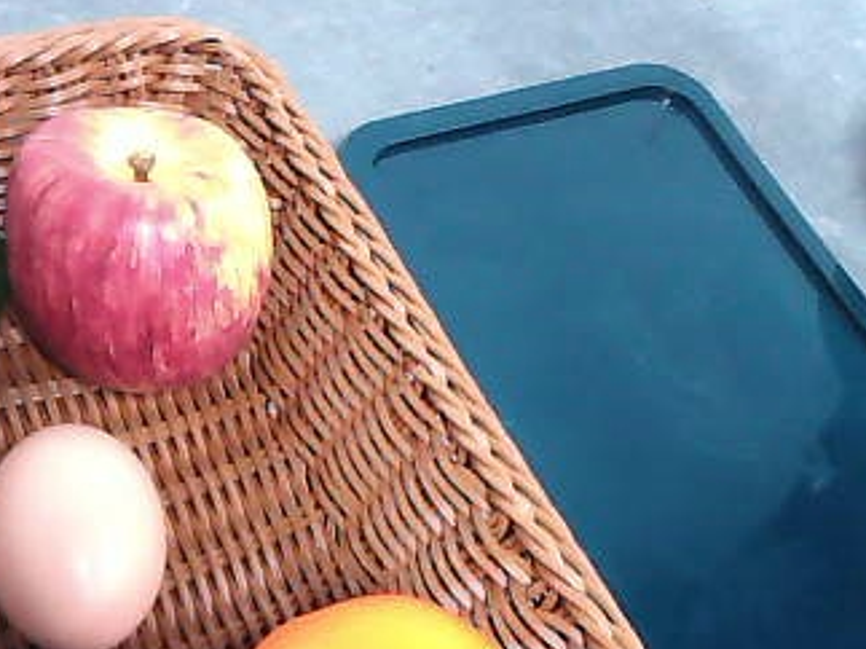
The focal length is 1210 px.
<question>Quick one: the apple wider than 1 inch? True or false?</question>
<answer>True.</answer>
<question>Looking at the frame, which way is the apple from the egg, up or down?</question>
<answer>Up.</answer>
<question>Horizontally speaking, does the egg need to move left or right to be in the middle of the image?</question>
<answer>Right.</answer>
